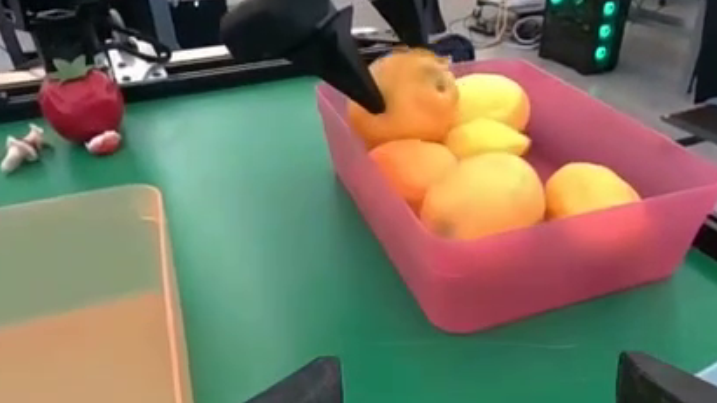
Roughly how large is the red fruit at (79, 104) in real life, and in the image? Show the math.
Actual size ≈ 6.7 cm
Edges: (61, 136), (100, 72)
Size in the image = sqrt((100 - 61)^2 + (136 - 72)^2) = 75 px
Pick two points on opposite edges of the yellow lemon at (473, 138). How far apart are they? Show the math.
Actual size ≈ 5.6 cm
Edges: (445, 140), (522, 135)
Size in the image = sqrt((522 - 445)^2 + (140 - 135)^2) = 77 px
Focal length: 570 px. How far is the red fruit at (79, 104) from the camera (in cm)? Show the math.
Distance from the camera = focal length * actual size / size in the image = 570 * 6.7 / 75 = 50.9 cm
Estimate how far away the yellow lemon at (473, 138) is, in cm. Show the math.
Distance from the camera = focal length * actual size / size in the image = 570 * 5.6 / 77 = 41.5 cm
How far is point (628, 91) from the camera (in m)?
3.08
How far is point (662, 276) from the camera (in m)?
0.35
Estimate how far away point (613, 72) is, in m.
3.35
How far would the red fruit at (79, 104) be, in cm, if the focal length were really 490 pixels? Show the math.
Distance from the camera = focal length * actual size / size in the image = 490 * 6.7 / 75 = 43.8 cm
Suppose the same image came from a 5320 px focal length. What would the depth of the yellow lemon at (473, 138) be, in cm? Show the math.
Distance from the camera = focal length * actual size / size in the image = 5320 * 5.6 / 77 = 386.9 cm
